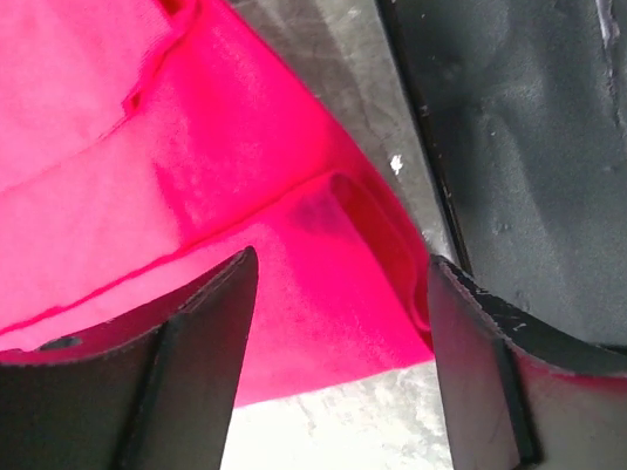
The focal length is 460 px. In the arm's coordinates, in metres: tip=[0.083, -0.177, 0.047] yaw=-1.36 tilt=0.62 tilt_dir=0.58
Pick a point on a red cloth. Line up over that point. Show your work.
Red cloth: pixel (156, 145)
Where the gripper would land: (357, 239)
Gap right in the picture ~ -0.090 m
Gap up in the picture ~ 0.028 m
Picture right, in the arm's axes = (cos(yaw), sin(yaw)) = (cos(-1.36), sin(-1.36)) = (0.209, -0.978)
Picture up, in the arm's axes = (-sin(yaw), cos(yaw)) = (0.978, 0.209)
Move = gap right * picture right + gap up * picture up = -0.090 * (0.209, -0.978) + 0.028 * (0.978, 0.209) = (0.009, 0.094) m
Goal = tip + move = (0.083, -0.177) + (0.009, 0.094) = (0.092, -0.083) m
Distance to move = sqrt(0.009**2 + 0.094**2) = 0.094 m
Lined up already (within 0.02 m)? 0.094 >= 0.02, so no
